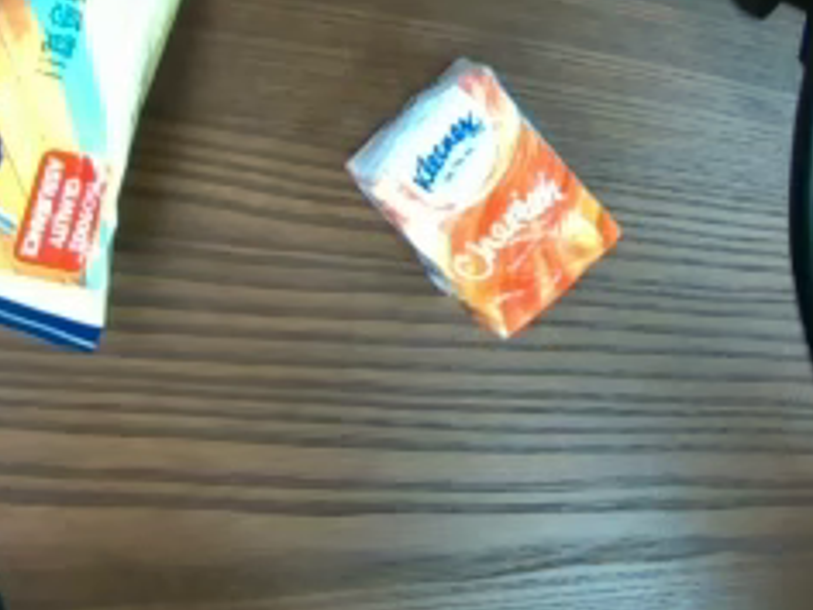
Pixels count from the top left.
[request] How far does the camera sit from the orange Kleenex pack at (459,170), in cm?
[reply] 32.9 cm
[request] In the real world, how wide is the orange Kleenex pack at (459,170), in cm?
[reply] 5.1 cm
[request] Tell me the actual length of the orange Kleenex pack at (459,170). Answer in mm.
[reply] 74 mm
